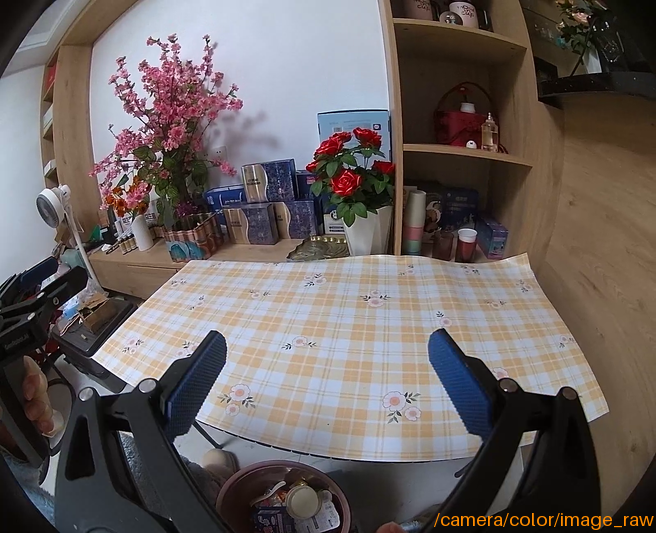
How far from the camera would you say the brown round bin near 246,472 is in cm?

36.4 centimeters.

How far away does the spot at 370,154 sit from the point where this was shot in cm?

63.1 centimeters.

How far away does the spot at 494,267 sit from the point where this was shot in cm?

68.2 centimeters.

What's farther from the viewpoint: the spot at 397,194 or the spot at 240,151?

The spot at 240,151.

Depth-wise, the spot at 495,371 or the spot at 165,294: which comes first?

The spot at 495,371.

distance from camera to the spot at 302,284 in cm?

69.5 centimeters.

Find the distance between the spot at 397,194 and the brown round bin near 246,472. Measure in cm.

77.3 centimeters.

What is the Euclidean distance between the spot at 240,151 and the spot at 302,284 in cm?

77.9 centimeters.

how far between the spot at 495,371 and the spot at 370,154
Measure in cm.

60.0 centimeters.

